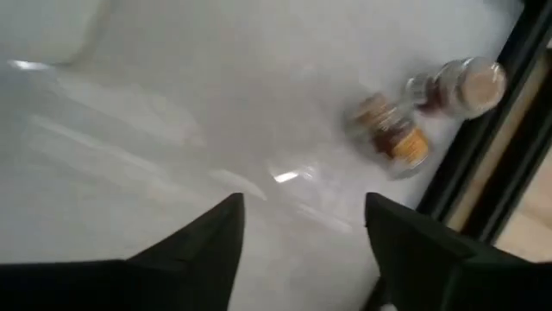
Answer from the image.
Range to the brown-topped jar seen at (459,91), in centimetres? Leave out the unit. 19.7
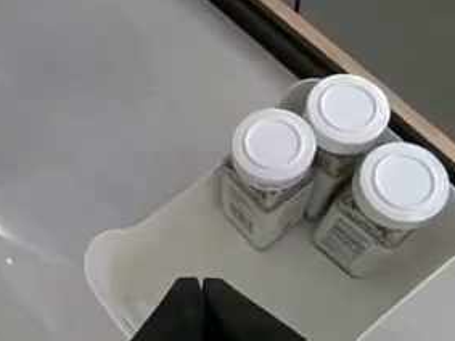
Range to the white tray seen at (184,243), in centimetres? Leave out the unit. 38.6
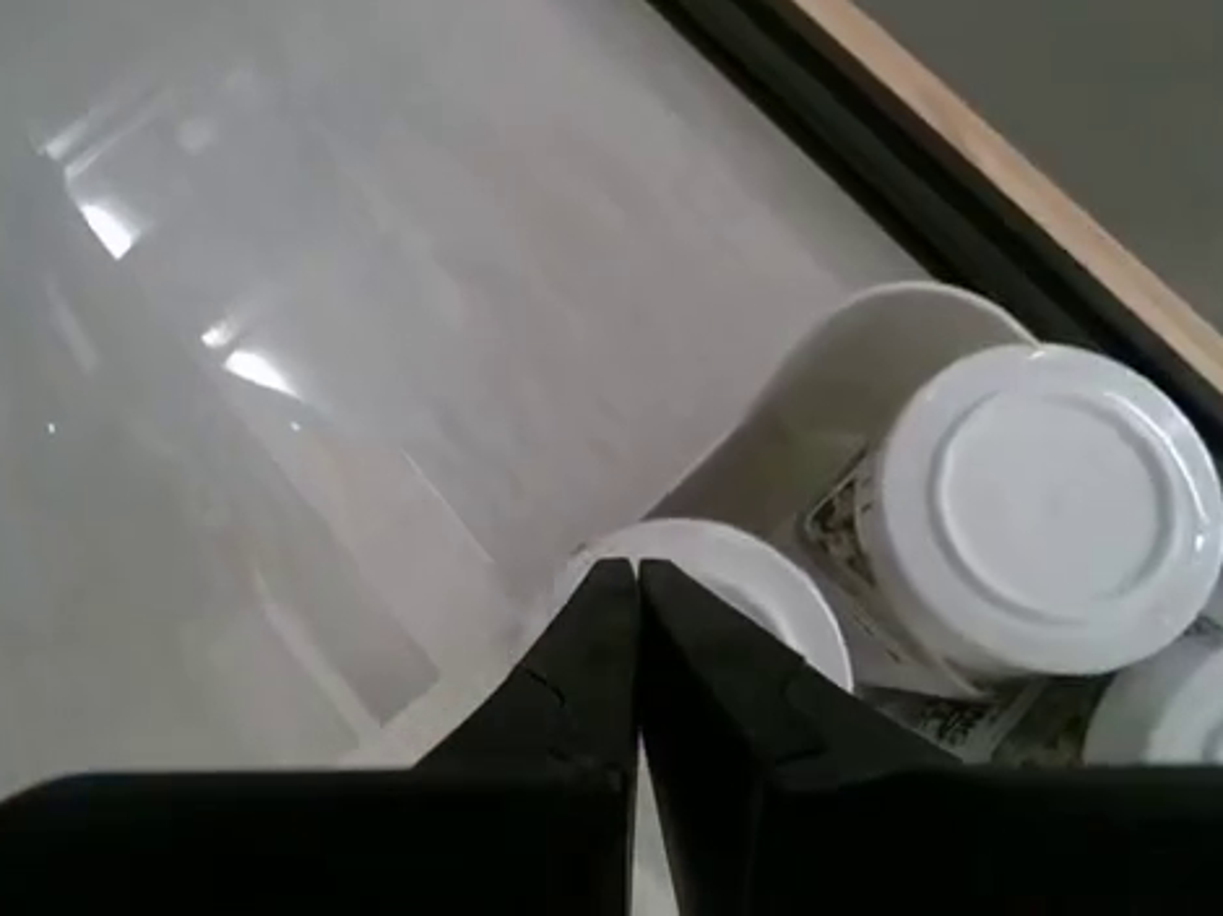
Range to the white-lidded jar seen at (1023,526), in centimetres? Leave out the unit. 11.5
